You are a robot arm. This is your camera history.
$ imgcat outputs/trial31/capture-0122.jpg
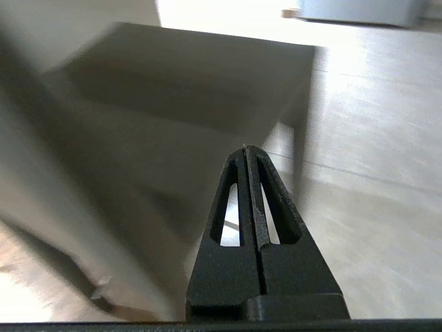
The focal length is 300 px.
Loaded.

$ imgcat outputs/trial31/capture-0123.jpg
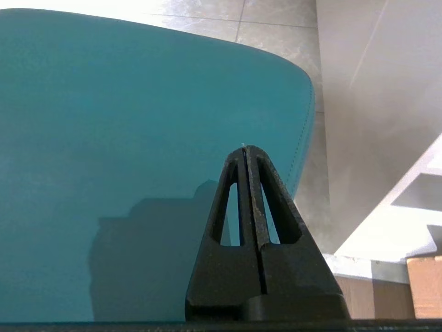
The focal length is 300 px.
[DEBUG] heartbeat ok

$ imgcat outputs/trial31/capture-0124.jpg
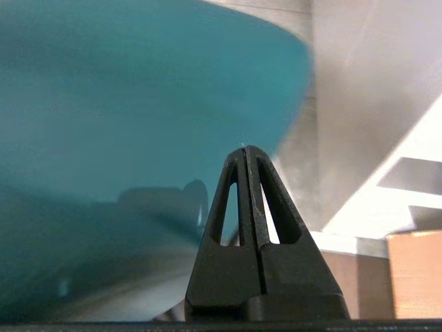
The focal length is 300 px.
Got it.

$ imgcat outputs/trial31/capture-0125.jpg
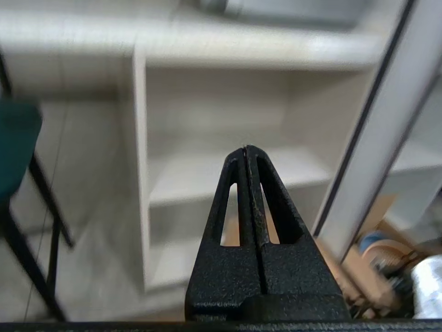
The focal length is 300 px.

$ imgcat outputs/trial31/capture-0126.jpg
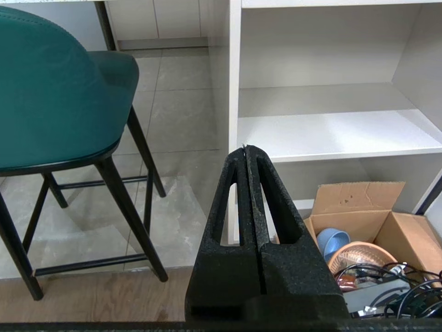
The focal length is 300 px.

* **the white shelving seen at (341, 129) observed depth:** 79 cm
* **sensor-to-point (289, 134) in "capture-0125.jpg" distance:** 110 cm
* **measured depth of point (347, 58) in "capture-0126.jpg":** 91 cm
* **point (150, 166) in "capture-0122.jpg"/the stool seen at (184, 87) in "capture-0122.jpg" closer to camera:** point (150, 166) in "capture-0122.jpg"
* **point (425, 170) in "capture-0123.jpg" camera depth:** 41 cm
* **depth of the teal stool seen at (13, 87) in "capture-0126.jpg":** 45 cm
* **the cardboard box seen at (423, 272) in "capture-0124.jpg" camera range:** 64 cm
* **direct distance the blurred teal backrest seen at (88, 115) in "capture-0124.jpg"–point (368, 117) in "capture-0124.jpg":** 56 cm
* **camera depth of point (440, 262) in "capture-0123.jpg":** 61 cm
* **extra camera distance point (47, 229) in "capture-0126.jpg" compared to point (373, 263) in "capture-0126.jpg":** 28 cm
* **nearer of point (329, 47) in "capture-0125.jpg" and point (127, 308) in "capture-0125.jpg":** point (329, 47) in "capture-0125.jpg"
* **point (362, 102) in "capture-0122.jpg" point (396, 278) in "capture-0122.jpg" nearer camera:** point (396, 278) in "capture-0122.jpg"
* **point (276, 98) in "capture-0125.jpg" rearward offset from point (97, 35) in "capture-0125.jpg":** 58 cm
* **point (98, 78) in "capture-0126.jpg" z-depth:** 53 cm
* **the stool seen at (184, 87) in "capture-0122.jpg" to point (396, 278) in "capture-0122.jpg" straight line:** 75 cm
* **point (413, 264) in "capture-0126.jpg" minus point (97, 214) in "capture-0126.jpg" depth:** -39 cm
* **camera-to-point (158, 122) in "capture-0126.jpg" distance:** 165 cm
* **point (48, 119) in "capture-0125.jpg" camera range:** 192 cm
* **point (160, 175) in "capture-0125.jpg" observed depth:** 81 cm
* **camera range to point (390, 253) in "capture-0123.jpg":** 67 cm
